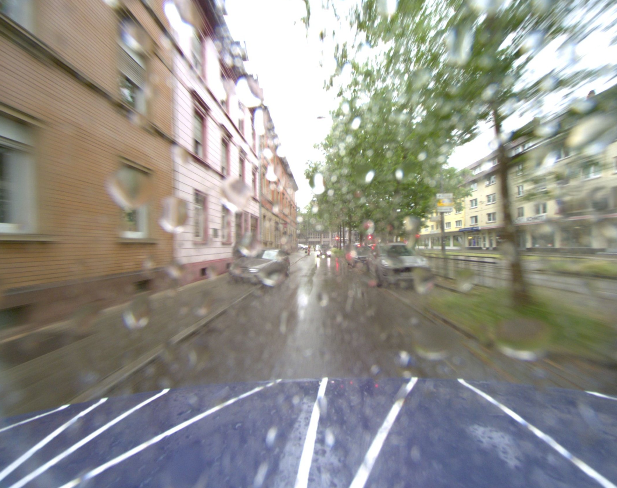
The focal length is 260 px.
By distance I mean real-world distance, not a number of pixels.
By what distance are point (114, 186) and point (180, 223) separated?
2831 millimetres

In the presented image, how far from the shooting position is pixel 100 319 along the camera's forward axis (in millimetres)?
5751

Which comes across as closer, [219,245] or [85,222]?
[85,222]

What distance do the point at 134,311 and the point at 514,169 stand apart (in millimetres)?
8485

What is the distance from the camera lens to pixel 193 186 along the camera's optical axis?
33.4 feet

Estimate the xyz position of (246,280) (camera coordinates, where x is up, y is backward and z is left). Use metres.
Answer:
(-1.37, -10.09, 2.27)

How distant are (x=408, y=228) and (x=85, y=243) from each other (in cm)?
1160

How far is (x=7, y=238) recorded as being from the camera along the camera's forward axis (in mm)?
4524

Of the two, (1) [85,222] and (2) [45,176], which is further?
(1) [85,222]

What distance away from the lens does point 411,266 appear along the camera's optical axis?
8.36 metres

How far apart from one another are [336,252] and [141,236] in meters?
36.9

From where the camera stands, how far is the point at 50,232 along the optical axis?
498 cm

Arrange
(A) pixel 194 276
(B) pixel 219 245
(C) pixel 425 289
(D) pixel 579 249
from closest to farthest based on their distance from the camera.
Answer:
1. (C) pixel 425 289
2. (A) pixel 194 276
3. (B) pixel 219 245
4. (D) pixel 579 249

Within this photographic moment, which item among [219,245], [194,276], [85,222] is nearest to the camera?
[85,222]

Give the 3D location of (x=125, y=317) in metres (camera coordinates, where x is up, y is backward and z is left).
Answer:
(-1.58, -5.98, 3.91)

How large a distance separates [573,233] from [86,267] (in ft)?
127

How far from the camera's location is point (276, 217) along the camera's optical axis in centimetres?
2829

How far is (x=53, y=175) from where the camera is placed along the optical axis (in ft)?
16.6

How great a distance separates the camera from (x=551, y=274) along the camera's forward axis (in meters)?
11.6

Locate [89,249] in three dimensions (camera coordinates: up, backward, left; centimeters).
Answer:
(-12, -573, 446)

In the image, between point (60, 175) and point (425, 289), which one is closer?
point (60, 175)

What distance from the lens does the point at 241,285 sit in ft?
33.3

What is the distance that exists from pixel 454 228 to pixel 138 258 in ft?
173
